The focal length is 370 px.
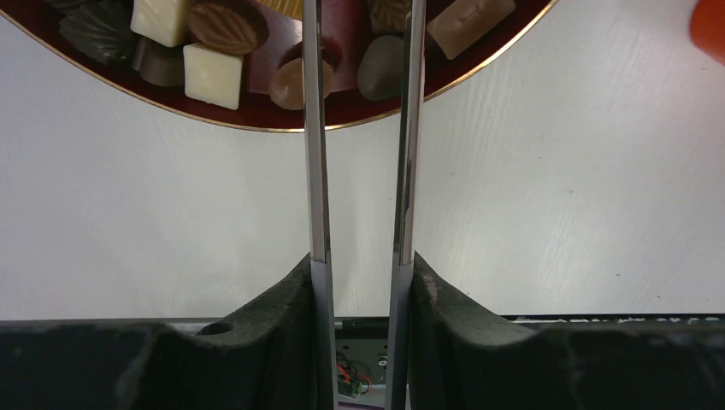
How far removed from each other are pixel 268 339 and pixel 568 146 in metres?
0.229

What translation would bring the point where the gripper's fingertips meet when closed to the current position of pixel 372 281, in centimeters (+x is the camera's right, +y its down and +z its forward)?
(0.5, 4.5, 16.5)

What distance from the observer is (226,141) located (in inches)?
9.11

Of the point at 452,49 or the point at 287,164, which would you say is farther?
the point at 287,164

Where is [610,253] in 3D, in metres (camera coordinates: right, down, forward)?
(0.192, 0.037, 0.291)

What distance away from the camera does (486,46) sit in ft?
0.565

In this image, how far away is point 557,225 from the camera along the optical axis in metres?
0.273

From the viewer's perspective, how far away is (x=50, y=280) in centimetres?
31.6

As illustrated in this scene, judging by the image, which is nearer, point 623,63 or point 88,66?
point 88,66

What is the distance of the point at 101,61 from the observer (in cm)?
17.0

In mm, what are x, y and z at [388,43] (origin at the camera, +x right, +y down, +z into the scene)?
(9, -76, 173)

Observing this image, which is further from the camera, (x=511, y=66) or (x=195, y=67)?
(x=511, y=66)

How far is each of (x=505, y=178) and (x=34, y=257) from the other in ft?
1.220

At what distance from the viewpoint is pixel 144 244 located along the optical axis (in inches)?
11.39

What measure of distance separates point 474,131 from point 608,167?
0.315 feet

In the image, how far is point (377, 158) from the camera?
0.781 feet

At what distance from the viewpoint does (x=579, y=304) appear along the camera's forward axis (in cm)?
33.3

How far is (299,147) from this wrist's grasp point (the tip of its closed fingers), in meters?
0.110

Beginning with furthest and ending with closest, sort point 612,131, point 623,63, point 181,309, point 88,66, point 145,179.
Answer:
point 181,309, point 145,179, point 612,131, point 623,63, point 88,66

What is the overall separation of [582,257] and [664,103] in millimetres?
129

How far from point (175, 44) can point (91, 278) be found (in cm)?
24.5

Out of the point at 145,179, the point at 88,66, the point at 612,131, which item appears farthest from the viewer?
the point at 145,179

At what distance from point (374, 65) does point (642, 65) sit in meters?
0.149

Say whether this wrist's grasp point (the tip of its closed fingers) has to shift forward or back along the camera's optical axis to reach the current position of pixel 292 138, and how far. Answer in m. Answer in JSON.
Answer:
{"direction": "forward", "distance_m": 0.081}

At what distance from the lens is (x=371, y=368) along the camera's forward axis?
390mm

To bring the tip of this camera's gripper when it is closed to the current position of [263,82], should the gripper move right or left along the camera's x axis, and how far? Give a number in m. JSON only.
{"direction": "left", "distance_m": 0.056}

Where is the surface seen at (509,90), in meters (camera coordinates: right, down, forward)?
(0.080, -0.066, 0.209)
